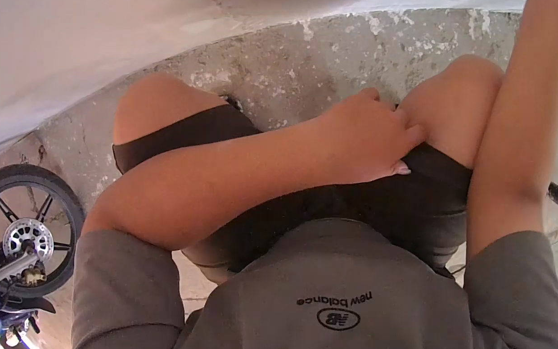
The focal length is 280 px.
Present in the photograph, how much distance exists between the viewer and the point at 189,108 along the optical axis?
0.27m

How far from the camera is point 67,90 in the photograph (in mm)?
592

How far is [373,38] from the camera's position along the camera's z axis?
57.4cm

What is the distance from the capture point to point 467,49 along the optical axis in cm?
55.2

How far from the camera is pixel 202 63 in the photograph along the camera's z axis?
0.62 metres

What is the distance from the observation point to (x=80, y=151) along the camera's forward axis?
29.25 inches

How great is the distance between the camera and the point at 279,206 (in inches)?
16.73

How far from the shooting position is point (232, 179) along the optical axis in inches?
9.06
